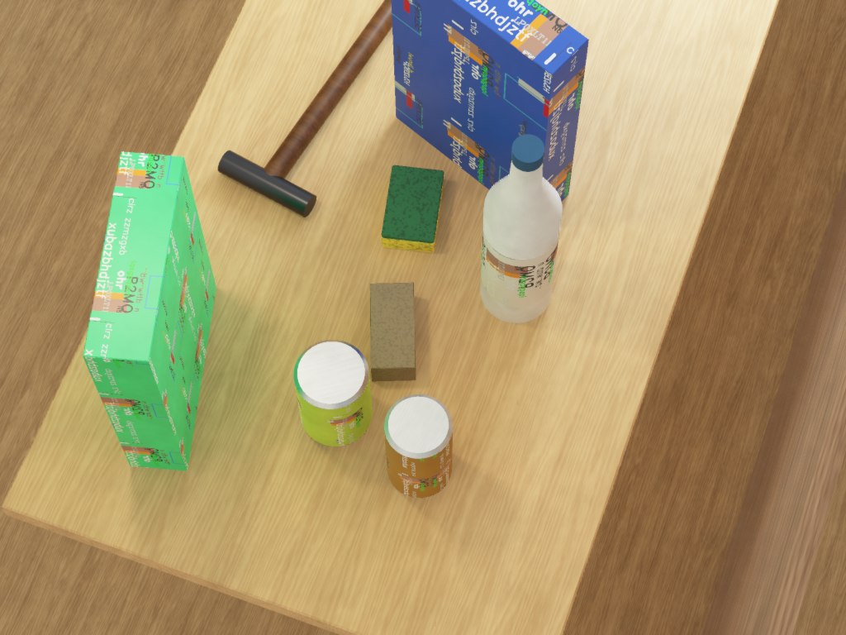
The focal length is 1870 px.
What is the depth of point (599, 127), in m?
2.070
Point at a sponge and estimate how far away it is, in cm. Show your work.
Position in the image: (412, 208)
Edges: (406, 249), (418, 168)
Span in the image = sqrt((418 - 406)^2 + (249 - 168)^2) = 82 px
Physical span ≈ 9.1 cm
Distance from the camera = focal length * physical span / span in the image = 1870 * 9.1 / 82 = 207.5 cm
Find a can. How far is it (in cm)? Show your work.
Position in the image: (419, 446)
Edges: (385, 446), (452, 446)
Span in the image = 452 - 385 = 67 px
Physical span ≈ 6.4 cm
Distance from the camera = focal length * physical span / span in the image = 1870 * 6.4 / 67 = 178.6 cm
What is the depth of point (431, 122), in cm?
201.8
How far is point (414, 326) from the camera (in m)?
1.933
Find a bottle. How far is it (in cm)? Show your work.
Position in the image: (520, 237)
Edges: (483, 224), (559, 233)
Span in the image = sqrt((559 - 483)^2 + (233 - 224)^2) = 77 px
Physical span ≈ 7.4 cm
Distance from the camera = focal length * physical span / span in the image = 1870 * 7.4 / 77 = 179.7 cm
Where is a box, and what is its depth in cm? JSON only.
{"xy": [151, 312], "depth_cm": 167.1}
